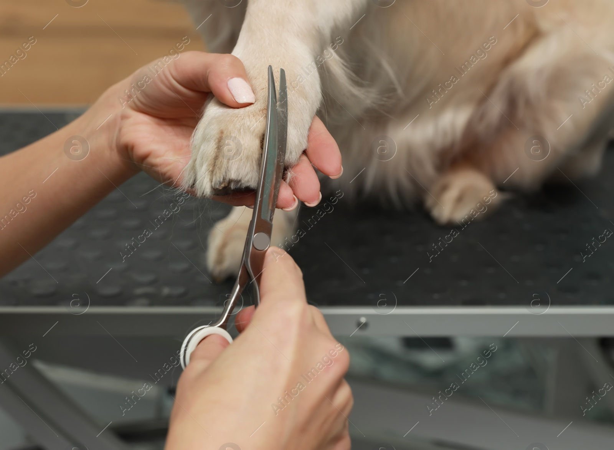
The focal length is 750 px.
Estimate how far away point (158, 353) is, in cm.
60.4
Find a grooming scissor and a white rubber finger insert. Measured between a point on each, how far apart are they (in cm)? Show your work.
Grooming scissor: at (259, 215), depth ≈ 39.9 cm
White rubber finger insert: at (199, 337), depth ≈ 39.0 cm
Gap across the image ≈ 7.0 cm
Depth gap = 39.9 − 39.0 = 0.9 cm
Total distance = √(gap across the image² + depth gap²) = √(7.0² + 0.9²) = 7.1 cm
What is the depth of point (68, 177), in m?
0.54
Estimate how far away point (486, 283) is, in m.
0.57
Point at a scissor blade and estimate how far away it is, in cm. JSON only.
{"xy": [273, 151], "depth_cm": 40.7}
